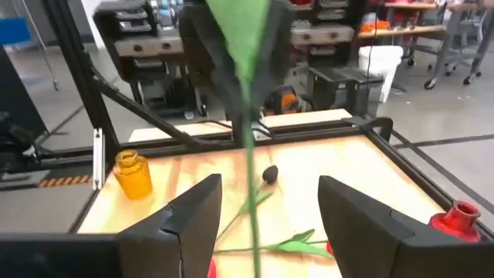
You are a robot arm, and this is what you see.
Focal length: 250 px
> Tracing a straight line with your finger from the red vase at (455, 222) toward the green leaf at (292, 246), do you move left or right? Format: JSON
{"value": "left"}
> Which side edge, left or right, could the red vase reach only after the longer sideways trip? Format: JSON
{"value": "left"}
> Would a rule saying the gripper must be to the right of the green leaf, in the camera's view, be satisfied? Format: JSON
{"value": "no"}
